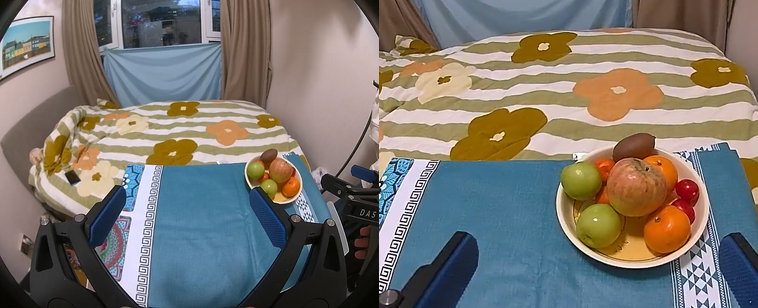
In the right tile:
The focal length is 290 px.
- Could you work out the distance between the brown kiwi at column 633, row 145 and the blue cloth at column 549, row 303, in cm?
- 23 centimetres
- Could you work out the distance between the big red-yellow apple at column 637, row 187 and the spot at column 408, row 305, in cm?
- 26 centimetres
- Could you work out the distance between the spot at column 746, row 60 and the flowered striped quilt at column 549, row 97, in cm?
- 92 centimetres
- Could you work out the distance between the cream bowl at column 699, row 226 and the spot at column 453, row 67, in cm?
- 117 centimetres
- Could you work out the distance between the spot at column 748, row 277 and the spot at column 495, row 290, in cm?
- 32 centimetres
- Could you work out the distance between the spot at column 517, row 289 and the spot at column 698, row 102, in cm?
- 76 centimetres
